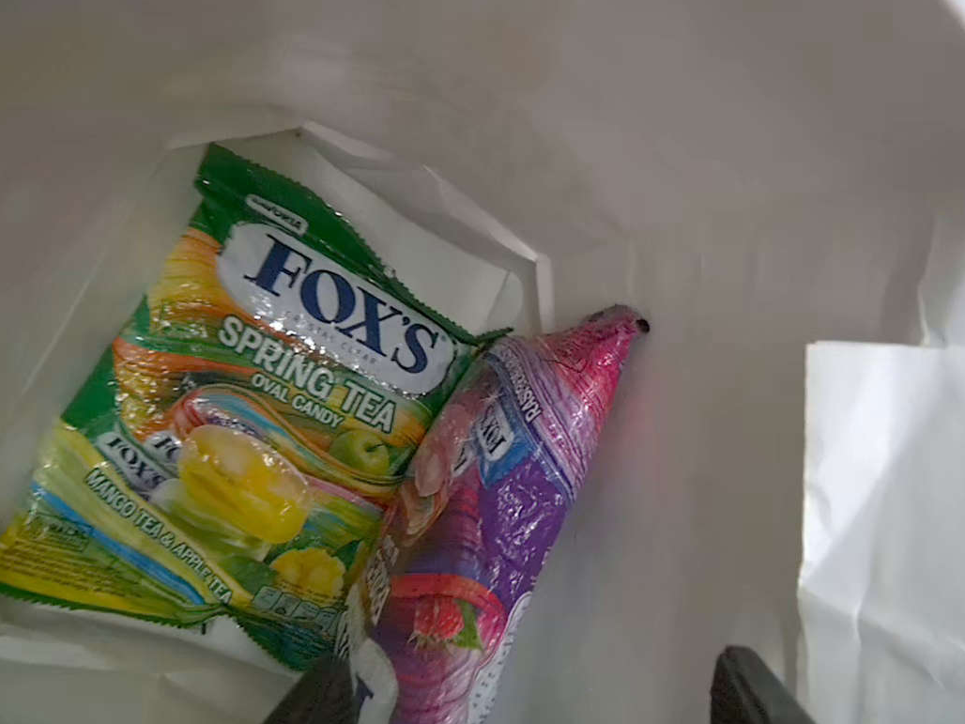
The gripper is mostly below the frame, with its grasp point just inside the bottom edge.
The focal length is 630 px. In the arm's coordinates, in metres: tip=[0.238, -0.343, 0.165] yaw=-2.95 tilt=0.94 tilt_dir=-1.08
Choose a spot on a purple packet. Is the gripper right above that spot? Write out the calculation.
Purple packet: pixel (472, 523)
Going straight down, the gripper lands at: (690, 662)
Gap right in the image ≈ -0.036 m
Gap up in the image ≈ 0.034 m
Image right, in the arm's axes = (cos(yaw), sin(yaw)) = (cos(-2.95), sin(-2.95)) = (-0.982, -0.190)
Image up, in the arm's axes = (-sin(yaw), cos(yaw)) = (0.190, -0.982)
Move = gap right × image right + gap up × image up = -0.036 × (-0.982, -0.190) + 0.034 × (0.190, -0.982) = (0.042, -0.027) m
Target = tip + move = (0.238, -0.343) + (0.042, -0.027) = (0.280, -0.370) m
Length of the move = √(0.042² + (-0.027)²) = 0.050 m
Lined up (within 0.02 m)? 0.050 ≥ 0.02, so no
